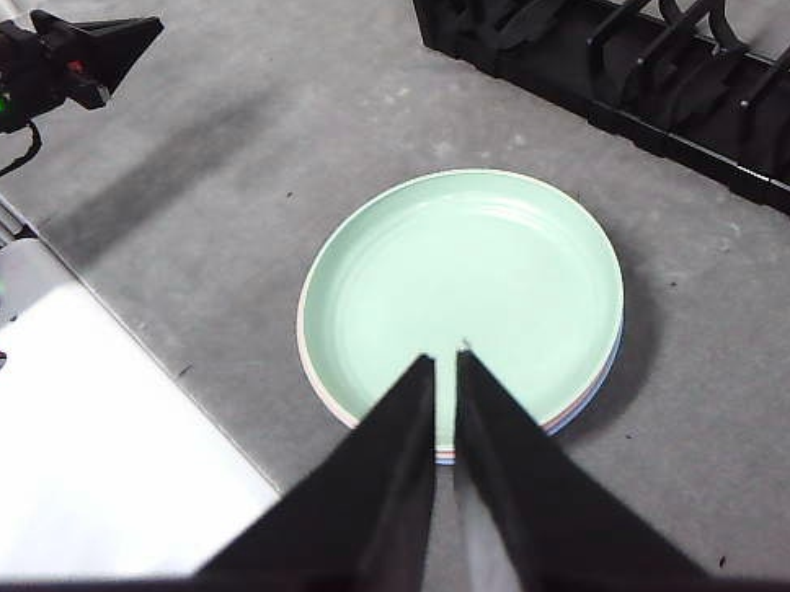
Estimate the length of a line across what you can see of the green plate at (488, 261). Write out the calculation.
Physical size ≈ 20.1 cm
Opposite edges: (300, 358), (617, 266)
Size in pixels = √((617 − 300)² + (358 − 266)²) = 330 px
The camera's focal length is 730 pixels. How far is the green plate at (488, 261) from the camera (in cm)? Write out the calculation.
Distance from the camera = focal length × physical size ÷ size in pixels = 730 × 20.1 ÷ 330 = 44.5 cm
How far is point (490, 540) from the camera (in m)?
0.087
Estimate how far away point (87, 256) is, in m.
0.585
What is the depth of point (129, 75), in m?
0.728
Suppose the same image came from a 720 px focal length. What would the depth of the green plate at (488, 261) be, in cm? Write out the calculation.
Distance from the camera = focal length × physical size ÷ size in pixels = 720 × 20.1 ÷ 330 = 43.9 cm
